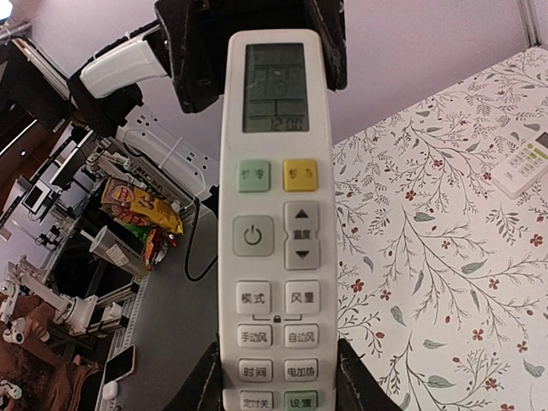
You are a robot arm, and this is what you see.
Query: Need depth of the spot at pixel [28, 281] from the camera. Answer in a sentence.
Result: The spot at pixel [28, 281] lies at roughly 71.6 centimetres from the camera.
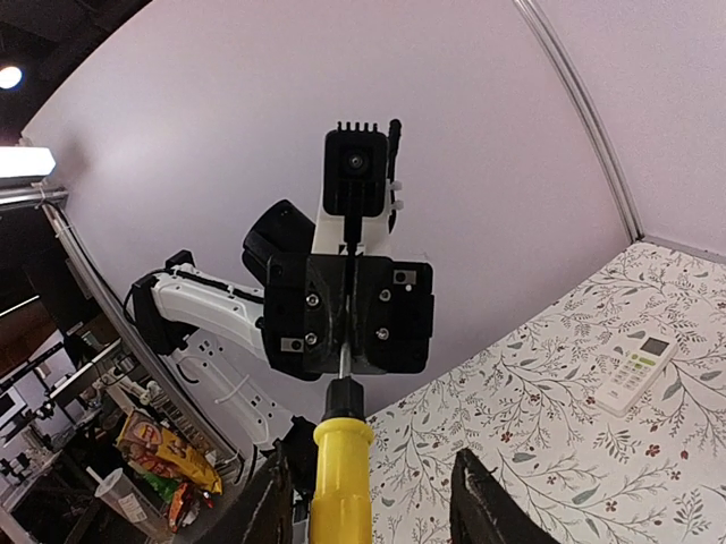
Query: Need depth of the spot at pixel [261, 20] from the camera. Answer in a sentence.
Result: The spot at pixel [261, 20] lies at roughly 58.4 centimetres from the camera.
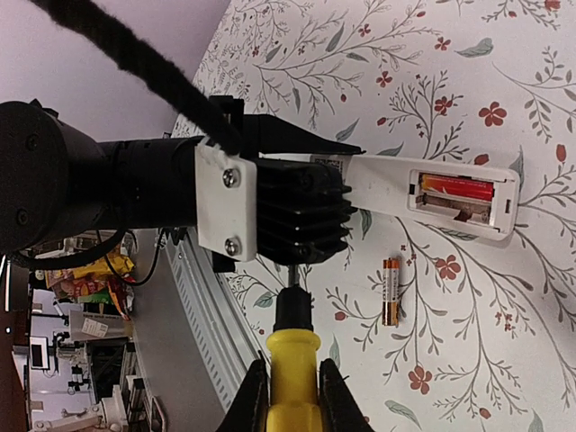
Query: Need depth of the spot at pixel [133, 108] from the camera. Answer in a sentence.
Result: The spot at pixel [133, 108] lies at roughly 59.4 centimetres from the camera.
